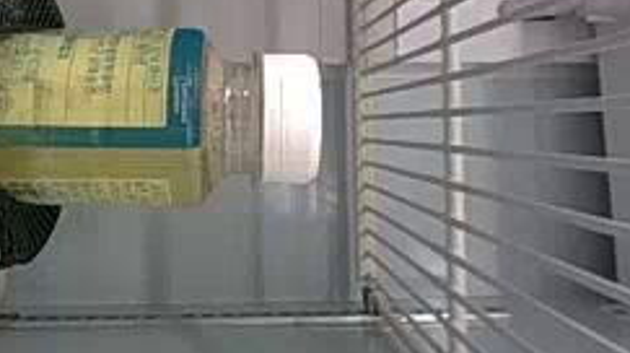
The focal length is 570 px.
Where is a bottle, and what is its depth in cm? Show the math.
Pixel: (112, 115)
Edge pixels: (46, 35), (46, 201)
Size in the image = 201 - 35 = 166 px
Actual size: about 4.8 cm
Distance = focal length * actual size / size in the image = 570 * 4.8 / 166 = 16.5 cm
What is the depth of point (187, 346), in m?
0.361
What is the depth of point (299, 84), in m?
0.165
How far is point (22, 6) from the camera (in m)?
0.165
